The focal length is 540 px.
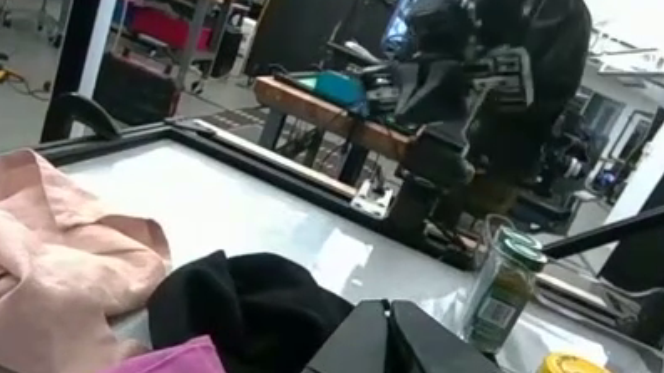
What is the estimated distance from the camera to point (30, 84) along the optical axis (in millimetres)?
3220

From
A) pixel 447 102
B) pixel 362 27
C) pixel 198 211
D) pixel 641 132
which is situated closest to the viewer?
pixel 447 102

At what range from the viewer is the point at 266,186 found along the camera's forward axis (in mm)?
764

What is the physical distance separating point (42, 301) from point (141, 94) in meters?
3.015

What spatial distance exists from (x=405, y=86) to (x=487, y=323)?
0.249 m

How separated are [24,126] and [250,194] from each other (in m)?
2.416

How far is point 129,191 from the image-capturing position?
57.1 cm

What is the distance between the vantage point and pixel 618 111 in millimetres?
3937

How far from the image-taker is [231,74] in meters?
4.431

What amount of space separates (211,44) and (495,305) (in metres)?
3.793

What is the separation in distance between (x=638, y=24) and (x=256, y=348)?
460.4 cm

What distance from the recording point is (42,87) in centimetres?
325.1

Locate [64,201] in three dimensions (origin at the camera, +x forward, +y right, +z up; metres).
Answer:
(0.430, -0.211, -0.012)

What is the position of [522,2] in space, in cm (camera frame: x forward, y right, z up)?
(55.1, 19.0, 18.2)

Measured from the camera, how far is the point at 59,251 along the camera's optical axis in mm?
351

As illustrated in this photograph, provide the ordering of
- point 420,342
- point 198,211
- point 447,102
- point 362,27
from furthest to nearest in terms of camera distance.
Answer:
point 362,27, point 198,211, point 447,102, point 420,342

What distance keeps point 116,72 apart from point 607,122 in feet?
10.984

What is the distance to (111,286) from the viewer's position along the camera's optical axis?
354 millimetres

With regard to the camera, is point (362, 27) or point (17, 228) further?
point (362, 27)

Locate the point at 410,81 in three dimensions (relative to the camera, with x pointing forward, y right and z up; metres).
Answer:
(0.547, 0.078, 0.103)

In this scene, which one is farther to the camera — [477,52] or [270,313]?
[477,52]

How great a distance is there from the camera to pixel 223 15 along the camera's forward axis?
3.901 m

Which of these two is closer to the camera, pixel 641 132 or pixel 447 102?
pixel 447 102
